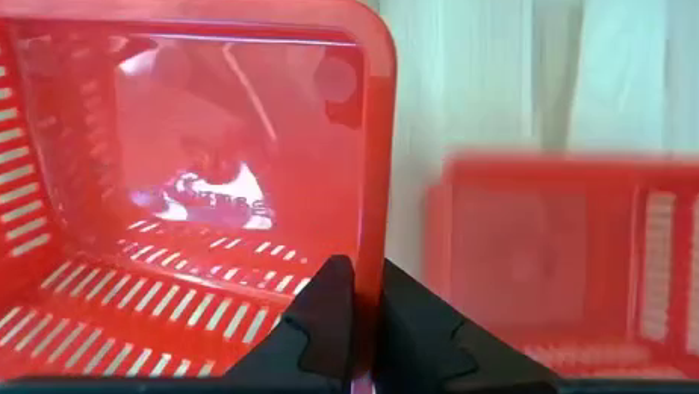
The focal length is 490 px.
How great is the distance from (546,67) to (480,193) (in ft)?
0.265

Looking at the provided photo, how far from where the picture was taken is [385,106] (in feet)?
0.258

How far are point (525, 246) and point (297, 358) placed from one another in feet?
0.784

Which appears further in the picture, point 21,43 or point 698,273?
point 698,273

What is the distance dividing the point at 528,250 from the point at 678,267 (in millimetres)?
91

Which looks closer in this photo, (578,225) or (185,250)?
(185,250)

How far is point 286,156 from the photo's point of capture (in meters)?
0.163

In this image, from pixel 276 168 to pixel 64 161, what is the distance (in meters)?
0.080

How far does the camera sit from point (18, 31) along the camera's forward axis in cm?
16.0

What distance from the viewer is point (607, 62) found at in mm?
287

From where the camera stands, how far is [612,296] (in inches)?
11.29

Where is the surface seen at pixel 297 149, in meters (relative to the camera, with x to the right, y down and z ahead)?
(-0.017, -0.016, 0.161)

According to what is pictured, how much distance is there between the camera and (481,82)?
272mm

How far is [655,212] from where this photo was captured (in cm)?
28.9

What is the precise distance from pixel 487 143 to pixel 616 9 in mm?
109

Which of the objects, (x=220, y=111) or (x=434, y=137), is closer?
(x=220, y=111)

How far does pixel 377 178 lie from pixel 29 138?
5.75 inches

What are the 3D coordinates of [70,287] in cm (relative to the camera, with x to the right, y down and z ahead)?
(-9.9, 3.2, 16.8)

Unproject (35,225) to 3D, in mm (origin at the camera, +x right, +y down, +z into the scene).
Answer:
(-113, 10, 169)

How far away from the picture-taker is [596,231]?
0.935 feet

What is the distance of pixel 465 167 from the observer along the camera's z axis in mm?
267
